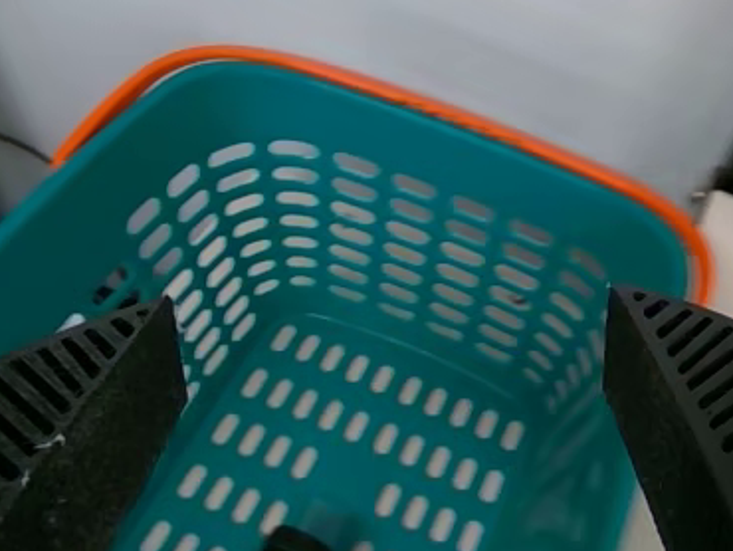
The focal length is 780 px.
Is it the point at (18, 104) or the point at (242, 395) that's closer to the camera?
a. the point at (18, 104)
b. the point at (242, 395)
b

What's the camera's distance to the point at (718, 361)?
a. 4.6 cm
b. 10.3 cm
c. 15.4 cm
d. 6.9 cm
b

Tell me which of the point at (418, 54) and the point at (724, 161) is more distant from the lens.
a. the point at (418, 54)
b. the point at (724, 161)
a

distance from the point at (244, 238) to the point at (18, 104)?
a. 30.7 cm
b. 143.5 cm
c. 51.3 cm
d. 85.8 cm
c

